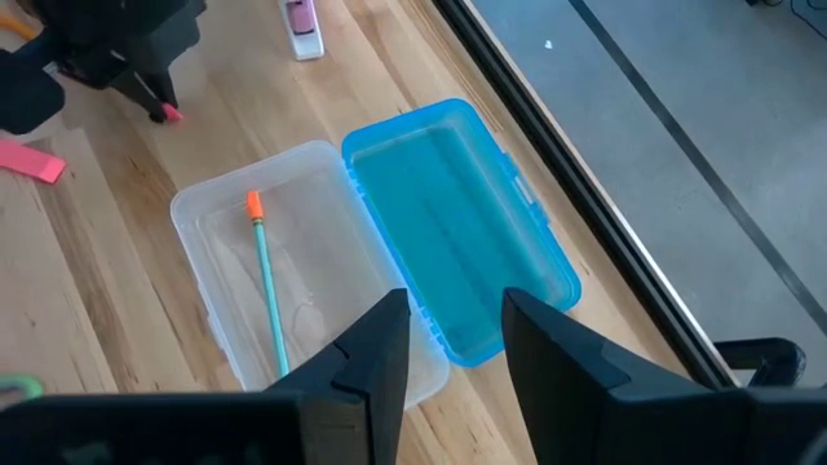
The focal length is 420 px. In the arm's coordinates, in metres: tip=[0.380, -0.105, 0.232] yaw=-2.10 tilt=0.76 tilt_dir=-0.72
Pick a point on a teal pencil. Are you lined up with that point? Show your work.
Teal pencil: at (253, 200)
Spot straight below the gripper: (377, 371)
Gap right in the picture ≈ -0.107 m
Gap up in the picture ≈ 0.127 m
Picture right, in the arm's axes = (cos(yaw), sin(yaw)) = (cos(-2.10), sin(-2.10)) = (-0.505, -0.863)
Picture up, in the arm's axes = (-sin(yaw), cos(yaw)) = (0.863, -0.505)
Move = gap right * picture right + gap up * picture up = -0.107 * (-0.505, -0.863) + 0.127 * (0.863, -0.505) = (0.164, 0.028) m
Goal = tip + move = (0.380, -0.105) + (0.164, 0.028) = (0.544, -0.077) m
Length of the move = sqrt(0.164^2 + 0.028^2) = 0.166 m
Lined up (within 0.02 m)? 0.166 >= 0.02, so no
